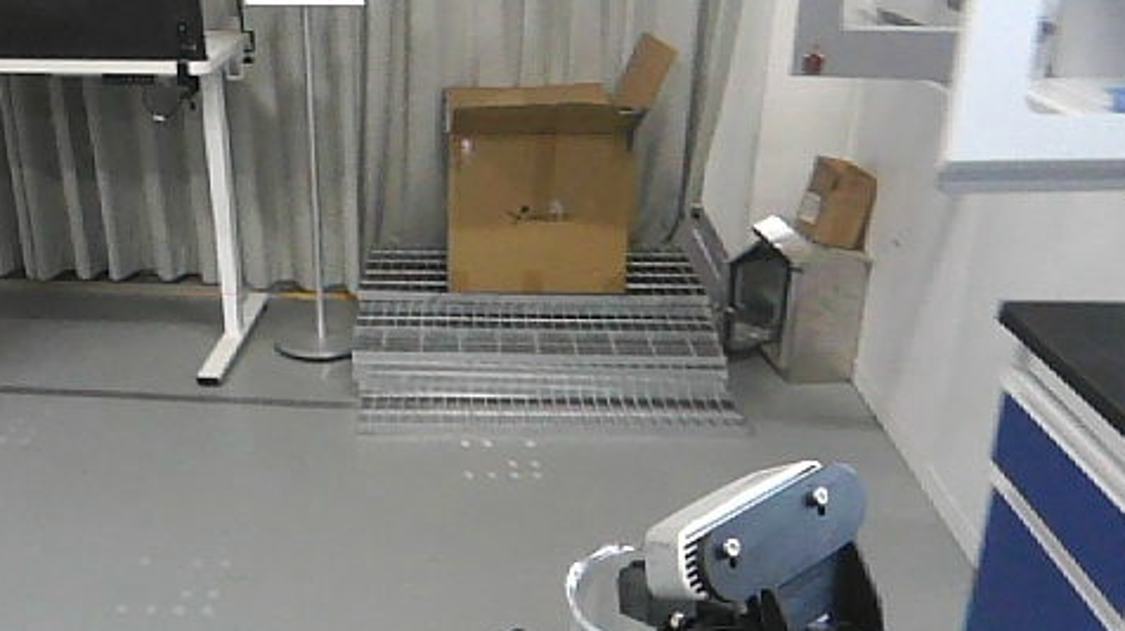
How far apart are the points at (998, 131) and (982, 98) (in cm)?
5.1
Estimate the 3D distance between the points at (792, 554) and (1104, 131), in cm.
141.8
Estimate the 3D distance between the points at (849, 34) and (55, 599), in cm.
195.6
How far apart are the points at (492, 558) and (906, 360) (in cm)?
108.1
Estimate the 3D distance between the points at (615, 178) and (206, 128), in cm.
115.5
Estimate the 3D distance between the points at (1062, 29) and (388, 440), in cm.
166.4
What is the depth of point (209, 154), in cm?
327.2
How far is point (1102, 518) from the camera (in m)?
1.30
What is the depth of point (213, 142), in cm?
319.7
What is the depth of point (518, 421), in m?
2.94
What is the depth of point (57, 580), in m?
2.35
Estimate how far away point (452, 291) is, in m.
3.15
